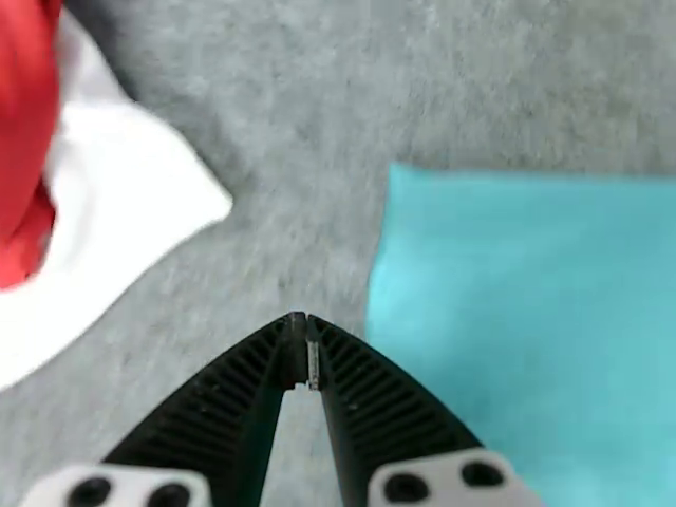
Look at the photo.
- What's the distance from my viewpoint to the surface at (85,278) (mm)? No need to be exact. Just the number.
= 179
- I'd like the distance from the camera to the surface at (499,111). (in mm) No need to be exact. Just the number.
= 177
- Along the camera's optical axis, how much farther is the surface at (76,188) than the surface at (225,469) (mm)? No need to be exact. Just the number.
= 89
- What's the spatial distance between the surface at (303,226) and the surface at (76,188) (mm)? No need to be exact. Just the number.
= 81
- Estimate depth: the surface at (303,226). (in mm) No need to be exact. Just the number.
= 186
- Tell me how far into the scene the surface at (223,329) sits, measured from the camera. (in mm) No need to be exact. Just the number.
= 196
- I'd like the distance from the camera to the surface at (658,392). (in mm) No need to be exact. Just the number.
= 205
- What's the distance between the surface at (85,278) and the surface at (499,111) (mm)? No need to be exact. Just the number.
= 165
